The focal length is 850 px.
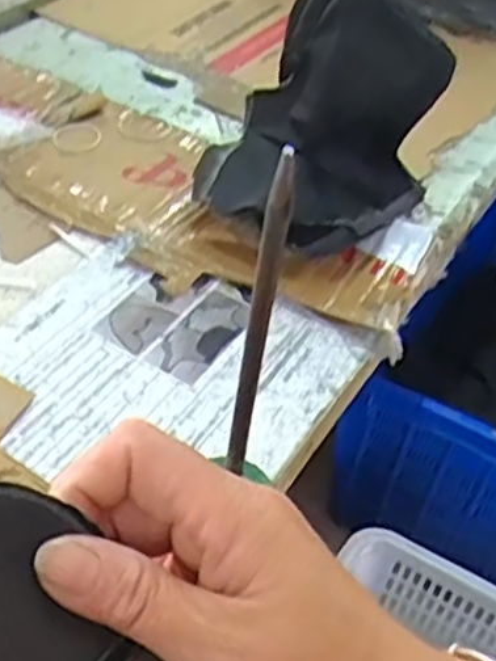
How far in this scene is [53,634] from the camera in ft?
0.806

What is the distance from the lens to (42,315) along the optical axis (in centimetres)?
58.7

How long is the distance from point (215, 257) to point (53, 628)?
0.419m

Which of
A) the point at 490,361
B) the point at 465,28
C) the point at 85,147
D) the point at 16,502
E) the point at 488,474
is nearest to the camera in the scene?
the point at 16,502

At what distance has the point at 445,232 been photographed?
736 mm

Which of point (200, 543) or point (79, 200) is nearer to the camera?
point (200, 543)

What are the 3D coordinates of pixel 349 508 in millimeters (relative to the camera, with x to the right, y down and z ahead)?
(163, 286, 1384)

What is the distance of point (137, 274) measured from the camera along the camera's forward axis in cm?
62.6

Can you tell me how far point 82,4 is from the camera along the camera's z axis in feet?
3.133

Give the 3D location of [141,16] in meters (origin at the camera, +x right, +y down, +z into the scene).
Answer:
(-0.123, -0.360, 0.969)

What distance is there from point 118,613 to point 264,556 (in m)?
0.045

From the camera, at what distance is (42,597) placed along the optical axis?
24.5 cm

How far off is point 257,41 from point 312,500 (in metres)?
0.787

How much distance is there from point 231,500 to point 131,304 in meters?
0.369

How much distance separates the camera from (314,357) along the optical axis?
590 mm

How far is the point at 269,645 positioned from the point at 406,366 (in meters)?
1.347

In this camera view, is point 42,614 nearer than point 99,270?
Yes

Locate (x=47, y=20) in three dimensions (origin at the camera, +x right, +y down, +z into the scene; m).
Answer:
(-0.223, -0.345, 0.935)

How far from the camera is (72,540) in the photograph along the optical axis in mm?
245

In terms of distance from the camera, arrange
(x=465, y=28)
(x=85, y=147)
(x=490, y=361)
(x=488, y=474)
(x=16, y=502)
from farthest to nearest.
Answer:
(x=490, y=361), (x=488, y=474), (x=465, y=28), (x=85, y=147), (x=16, y=502)

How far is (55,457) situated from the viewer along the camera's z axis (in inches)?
19.64

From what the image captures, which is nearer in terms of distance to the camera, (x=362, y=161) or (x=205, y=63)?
(x=362, y=161)

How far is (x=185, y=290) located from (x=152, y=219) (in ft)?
0.272
